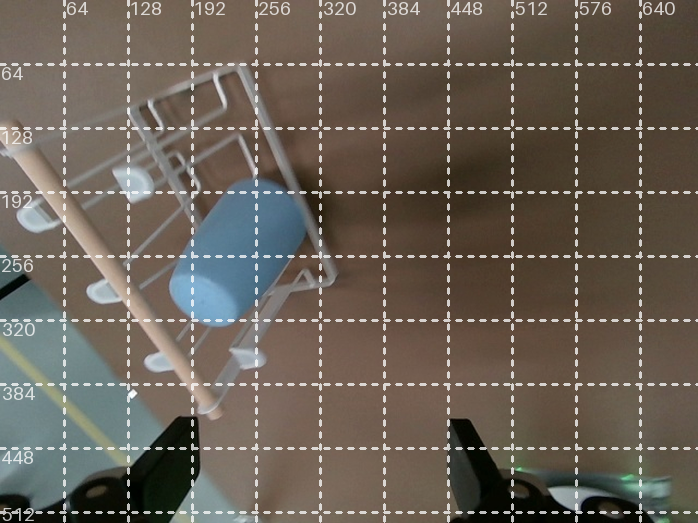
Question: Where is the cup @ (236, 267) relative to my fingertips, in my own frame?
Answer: 7.1 centimeters left; 4.9 centimeters up; 13.8 centimeters forward

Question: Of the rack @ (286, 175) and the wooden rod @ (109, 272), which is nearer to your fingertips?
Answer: the wooden rod

